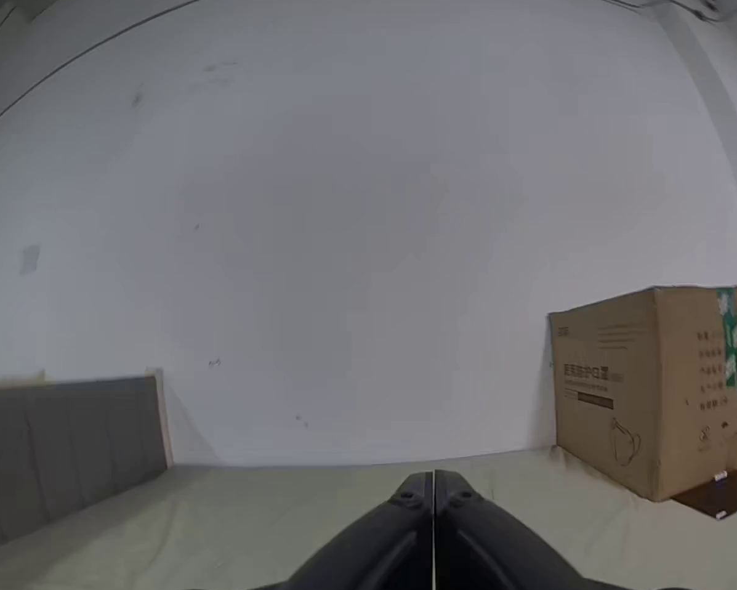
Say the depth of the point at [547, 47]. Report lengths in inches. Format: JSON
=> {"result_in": 54.4}
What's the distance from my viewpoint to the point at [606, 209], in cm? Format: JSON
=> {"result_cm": 121.2}
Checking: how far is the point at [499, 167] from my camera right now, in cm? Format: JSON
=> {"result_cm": 127.8}
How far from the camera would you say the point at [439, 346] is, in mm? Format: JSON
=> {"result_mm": 1194}
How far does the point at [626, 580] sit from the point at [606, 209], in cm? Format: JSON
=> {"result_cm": 136.8}
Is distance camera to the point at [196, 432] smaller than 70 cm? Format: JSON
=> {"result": false}
